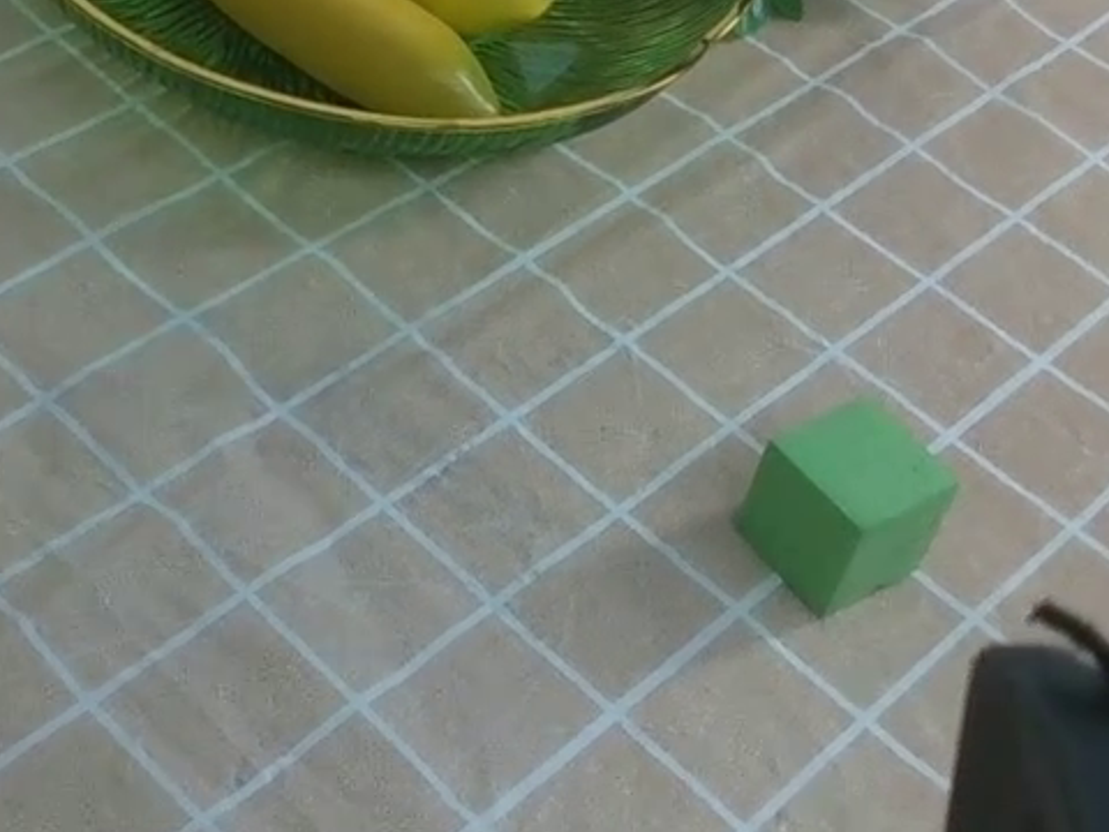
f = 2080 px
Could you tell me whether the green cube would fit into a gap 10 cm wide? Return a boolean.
True
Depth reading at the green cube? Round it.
Roughly 53 cm.
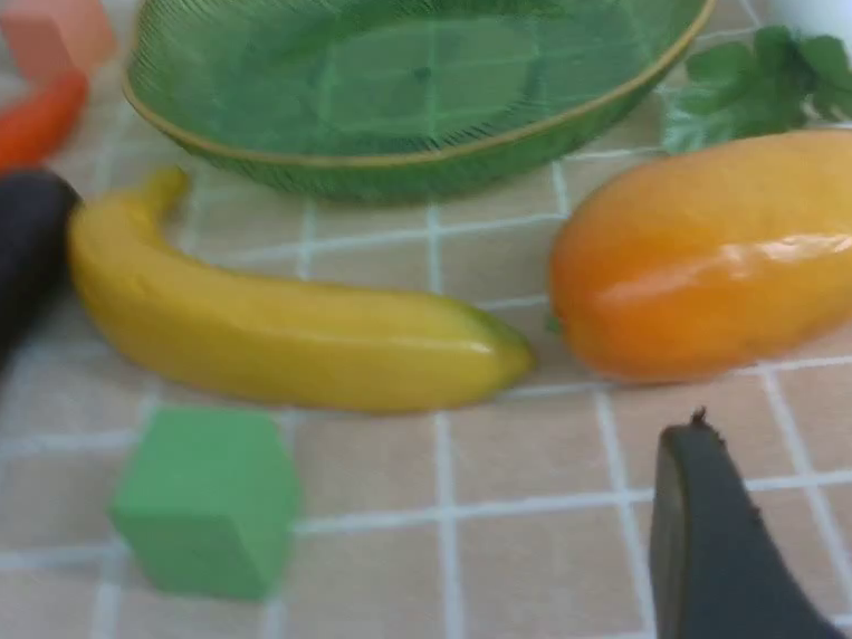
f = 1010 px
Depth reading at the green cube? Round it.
Roughly 26 cm.
